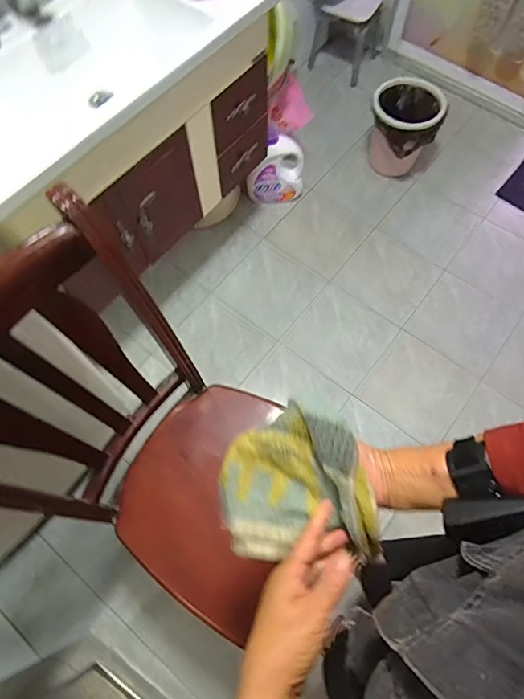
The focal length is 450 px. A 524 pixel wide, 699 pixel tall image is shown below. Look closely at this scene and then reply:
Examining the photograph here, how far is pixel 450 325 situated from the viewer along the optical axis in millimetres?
1575

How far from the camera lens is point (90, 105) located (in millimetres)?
1070

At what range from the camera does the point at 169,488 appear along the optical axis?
3.042 ft

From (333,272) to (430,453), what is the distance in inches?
50.93

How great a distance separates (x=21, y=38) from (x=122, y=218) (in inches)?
16.10

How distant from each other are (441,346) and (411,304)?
0.180 metres

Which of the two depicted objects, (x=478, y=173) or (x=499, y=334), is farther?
(x=478, y=173)

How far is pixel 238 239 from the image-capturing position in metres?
1.694

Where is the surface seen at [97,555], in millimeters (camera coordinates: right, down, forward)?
(-460, 577, 1257)

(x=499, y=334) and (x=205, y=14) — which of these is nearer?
(x=205, y=14)

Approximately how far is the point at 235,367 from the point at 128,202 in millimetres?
631

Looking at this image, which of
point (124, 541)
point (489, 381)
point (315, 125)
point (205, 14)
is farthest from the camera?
point (315, 125)

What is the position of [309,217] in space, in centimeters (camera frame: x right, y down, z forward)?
(18.8, -51.9, 176.2)

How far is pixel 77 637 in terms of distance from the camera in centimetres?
120.0

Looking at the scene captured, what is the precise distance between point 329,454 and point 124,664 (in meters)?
1.109

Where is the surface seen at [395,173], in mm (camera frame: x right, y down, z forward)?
(523, -691, 1767)

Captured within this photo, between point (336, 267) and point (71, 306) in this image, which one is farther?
point (336, 267)

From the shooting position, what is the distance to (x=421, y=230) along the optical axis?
5.639 ft

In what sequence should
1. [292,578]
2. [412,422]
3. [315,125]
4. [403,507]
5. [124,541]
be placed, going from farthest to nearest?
[315,125]
[412,422]
[124,541]
[403,507]
[292,578]

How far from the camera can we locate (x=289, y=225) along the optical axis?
1741 mm

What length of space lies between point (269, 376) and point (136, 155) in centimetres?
77.1

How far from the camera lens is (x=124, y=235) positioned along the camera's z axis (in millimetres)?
1092

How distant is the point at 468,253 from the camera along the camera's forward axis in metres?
1.657
